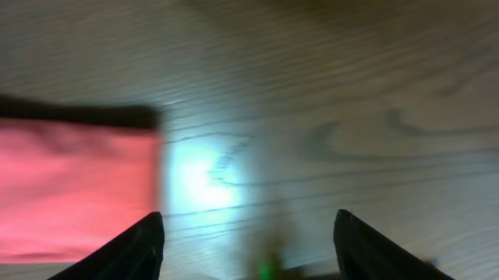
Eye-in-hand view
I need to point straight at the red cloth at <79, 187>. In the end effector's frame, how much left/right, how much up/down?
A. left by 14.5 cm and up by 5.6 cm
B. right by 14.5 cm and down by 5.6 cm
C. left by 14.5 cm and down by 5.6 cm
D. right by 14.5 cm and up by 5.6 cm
C. left by 14.5 cm and down by 5.6 cm
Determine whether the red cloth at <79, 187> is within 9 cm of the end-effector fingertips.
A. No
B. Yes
A. No
